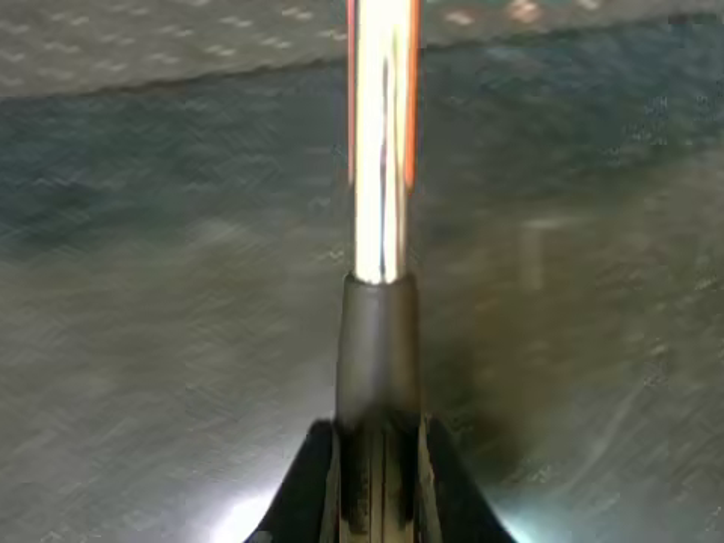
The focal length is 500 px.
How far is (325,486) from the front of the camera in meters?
0.072

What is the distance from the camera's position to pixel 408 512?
8.8 centimetres

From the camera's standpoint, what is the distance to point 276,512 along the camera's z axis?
66mm

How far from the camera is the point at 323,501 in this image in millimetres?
69

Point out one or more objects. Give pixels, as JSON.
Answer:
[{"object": "hammer", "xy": [382, 151]}]

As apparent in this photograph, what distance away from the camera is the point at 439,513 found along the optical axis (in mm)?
65
